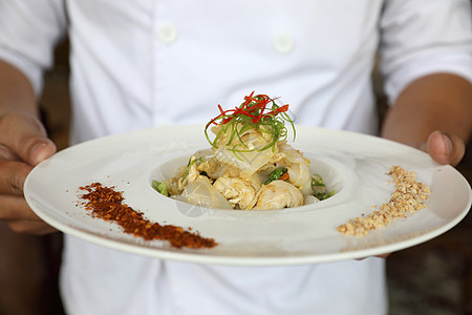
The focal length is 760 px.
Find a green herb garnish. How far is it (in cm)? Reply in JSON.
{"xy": [252, 120], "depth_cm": 52.0}
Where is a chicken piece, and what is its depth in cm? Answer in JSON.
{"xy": [278, 196], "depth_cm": 48.2}
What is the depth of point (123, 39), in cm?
67.2
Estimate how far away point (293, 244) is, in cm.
42.0
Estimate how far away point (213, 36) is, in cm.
64.9
